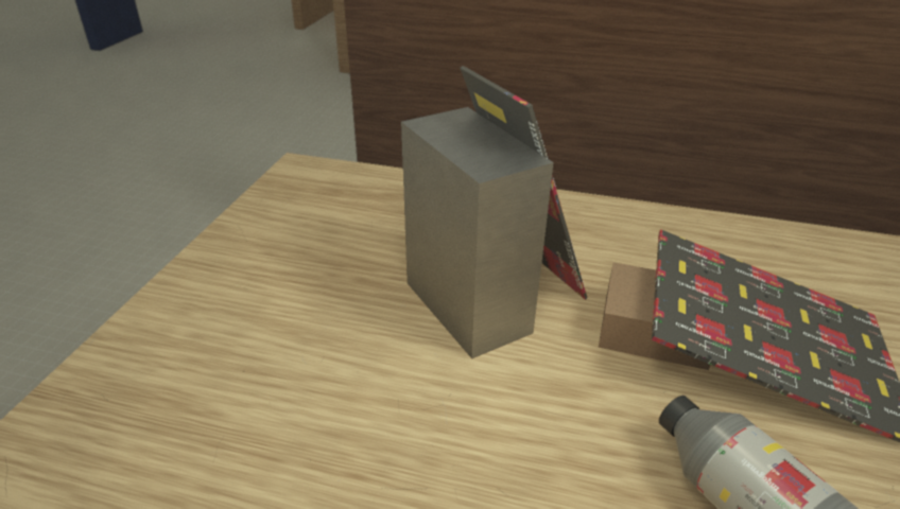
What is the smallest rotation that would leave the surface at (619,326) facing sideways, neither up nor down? about 0 deg
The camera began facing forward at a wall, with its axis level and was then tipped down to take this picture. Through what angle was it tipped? about 35 deg
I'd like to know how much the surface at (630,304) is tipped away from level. about 0 deg
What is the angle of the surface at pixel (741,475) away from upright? about 45 deg
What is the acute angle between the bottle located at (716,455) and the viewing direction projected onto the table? about 32 deg
